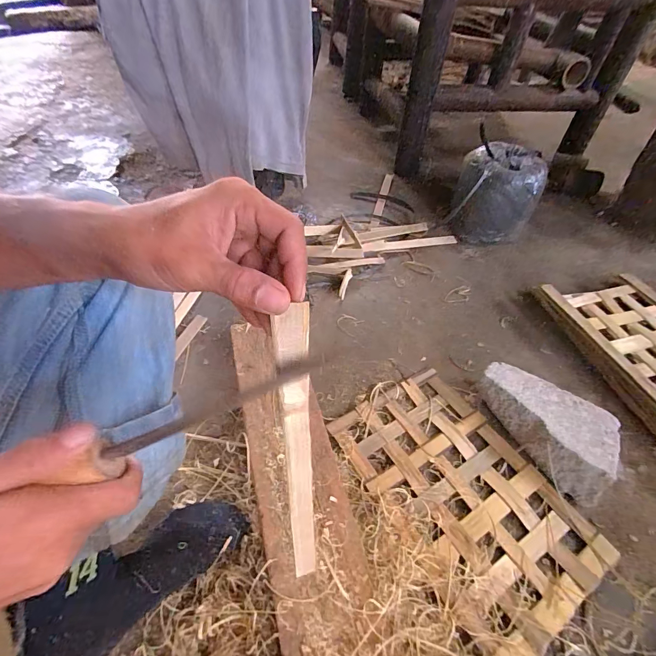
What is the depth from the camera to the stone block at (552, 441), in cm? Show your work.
Edge pixels: (492, 362), (613, 483)
Physical size parallel to the image plane: about 26.6 cm
Apparent size = sqrt((613 - 492)^2 + (483 - 362)^2) = 171 px
Focal length: about 360 px
Depth = focal length * physical size / apparent size = 360 * 26.6 / 171 = 56.0 cm
